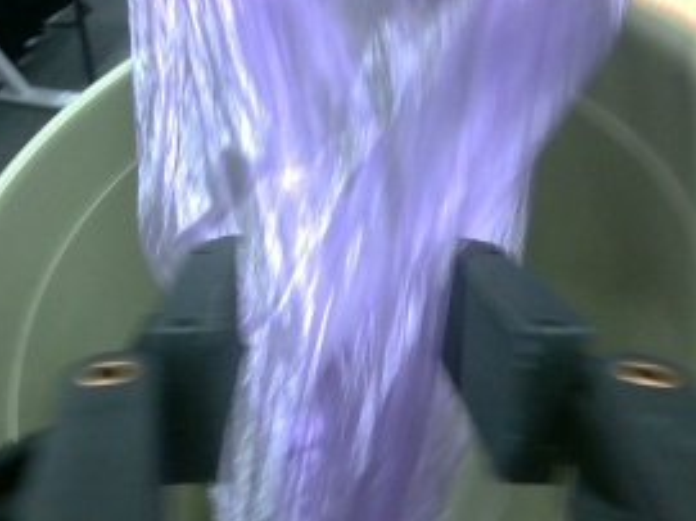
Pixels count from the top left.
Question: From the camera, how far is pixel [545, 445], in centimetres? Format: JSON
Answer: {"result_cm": 8.1}

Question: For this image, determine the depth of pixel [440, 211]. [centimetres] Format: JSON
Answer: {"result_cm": 11.1}

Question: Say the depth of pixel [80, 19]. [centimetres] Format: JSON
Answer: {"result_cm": 175.7}

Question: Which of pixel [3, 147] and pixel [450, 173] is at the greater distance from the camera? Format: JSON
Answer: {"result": "pixel [3, 147]"}

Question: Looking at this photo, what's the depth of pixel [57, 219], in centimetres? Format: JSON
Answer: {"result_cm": 18.9}

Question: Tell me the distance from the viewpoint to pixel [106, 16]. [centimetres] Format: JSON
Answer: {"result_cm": 204.8}

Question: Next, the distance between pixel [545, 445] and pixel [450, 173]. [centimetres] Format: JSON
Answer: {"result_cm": 5.5}

